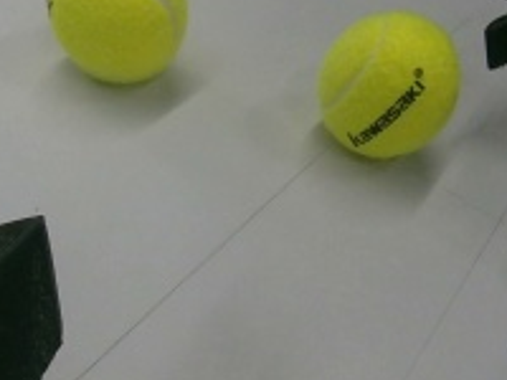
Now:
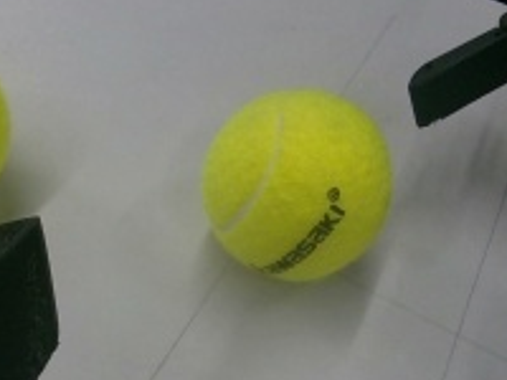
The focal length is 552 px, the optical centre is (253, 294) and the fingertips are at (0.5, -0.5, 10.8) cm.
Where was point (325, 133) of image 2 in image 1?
[416, 32]
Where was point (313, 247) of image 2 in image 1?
[398, 113]
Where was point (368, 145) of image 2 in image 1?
[446, 46]
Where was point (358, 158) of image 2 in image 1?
[438, 52]
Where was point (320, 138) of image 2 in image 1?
[412, 35]
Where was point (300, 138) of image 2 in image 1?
[398, 33]
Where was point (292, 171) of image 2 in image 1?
[391, 53]
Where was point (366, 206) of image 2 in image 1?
[440, 87]
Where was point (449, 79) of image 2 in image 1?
out of view
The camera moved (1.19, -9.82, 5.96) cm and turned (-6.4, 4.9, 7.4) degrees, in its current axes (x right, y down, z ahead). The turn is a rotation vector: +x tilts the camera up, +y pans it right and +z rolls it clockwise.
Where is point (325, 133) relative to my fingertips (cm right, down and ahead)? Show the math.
Same point in image 1: (416, 32)
Lens distortion: small
With the camera's turn undone = (416, 32) rotated by (6.4, -4.9, -7.4) degrees = (334, -59)
Shift in y = -59 − 133 = -192 px
Pixels from centre = -59 − 294 = -353 px
Depth = (focal length × move down − pixels from centre × move ahead) / shift = (552 × (-9.82) − (-353) × 5.96) / (-192) = (-5420.64 − (-2103.88)) / (-192) = -3316.76 / (-192) = 17.3 cm
Right of the camera = (x − centre x) × depth / focal length = (325 − 253) × 17.3 / 552 = 2.3 cm
Down from the camera = (y − centre y) × depth / focal length = (133 − 294) × 17.3 / 552 = -5.0 cm
Offset = (right, down, depth) − fingertips = (2.3, -5.0, 17.3) − (0.5, -0.5, 10.8) = (1.8, -4.5, 6.5) cm
Between the fingers? no
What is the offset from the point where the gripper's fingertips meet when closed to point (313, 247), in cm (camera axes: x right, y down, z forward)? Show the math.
Same point in image 1: (398, 113)
Lens distortion: small
With the camera's turn undone = (398, 113) rotated by (6.4, -4.9, -7.4) degrees = (325, 31)
Shift in y = 31 − 247 = -216 px
Pixels from centre = 31 − 294 = -263 px
Depth = (focal length × move down − pixels from centre × move ahead) / shift = (552 × (-9.82) − (-263) × 5.96) / (-216) = (-5420.64 − (-1567.48)) / (-216) = -3853.16 / (-216) = 17.8 cm
Right of the camera = (x − centre x) × depth / focal length = (313 − 253) × 17.8 / 552 = 1.9 cm
Down from the camera = (y − centre y) × depth / focal length = (247 − 294) × 17.8 / 552 = -1.5 cm
Offset = (right, down, depth) − fingertips = (1.9, -1.5, 17.8) − (0.5, -0.5, 10.8) = (1.4, -1.0, 7.0) cm
Between the fingers? no
